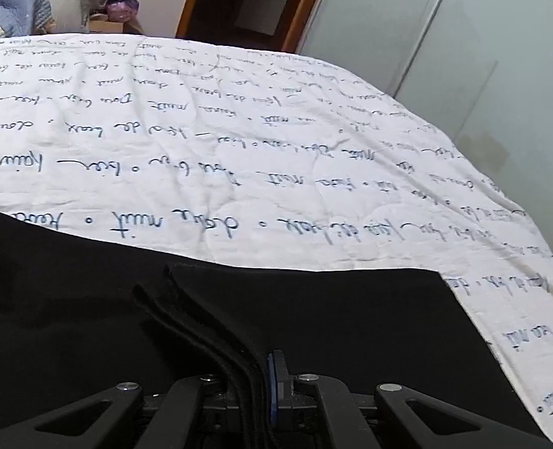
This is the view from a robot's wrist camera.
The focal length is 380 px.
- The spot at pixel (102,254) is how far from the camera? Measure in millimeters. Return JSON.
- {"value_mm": 190}
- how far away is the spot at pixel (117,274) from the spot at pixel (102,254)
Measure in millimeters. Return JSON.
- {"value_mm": 17}
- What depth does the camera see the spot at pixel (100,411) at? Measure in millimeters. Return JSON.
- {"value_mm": 75}
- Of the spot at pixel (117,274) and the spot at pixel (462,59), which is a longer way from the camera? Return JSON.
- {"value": "spot at pixel (462,59)"}
